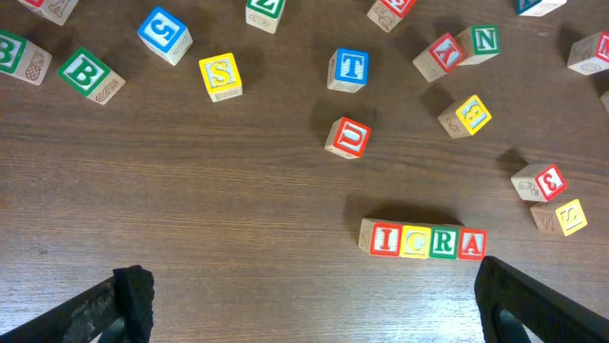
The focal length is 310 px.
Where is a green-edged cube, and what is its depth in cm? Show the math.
Location: (444, 234)
Endpoints: (443, 258), (446, 227)
Apparent size = √((446 − 443)² + (258 − 227)²) = 31 px
Physical size ≈ 3.0 cm
Distance from the camera = focal length × physical size ÷ apparent size = 310 × 3.0 ÷ 31 = 30.0 cm
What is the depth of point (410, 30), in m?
0.331
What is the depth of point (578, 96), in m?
0.365
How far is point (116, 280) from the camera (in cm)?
8.5
